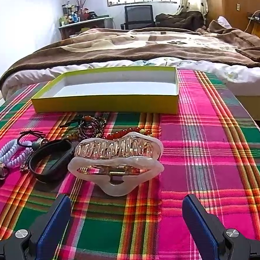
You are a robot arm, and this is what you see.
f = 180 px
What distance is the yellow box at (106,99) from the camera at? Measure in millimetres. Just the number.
284
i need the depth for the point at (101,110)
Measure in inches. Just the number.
11.8
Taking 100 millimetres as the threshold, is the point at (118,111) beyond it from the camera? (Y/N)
Y
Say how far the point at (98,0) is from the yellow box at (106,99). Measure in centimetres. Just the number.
294.0
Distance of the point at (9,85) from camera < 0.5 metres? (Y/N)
N
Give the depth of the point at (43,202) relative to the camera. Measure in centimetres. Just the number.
16.4
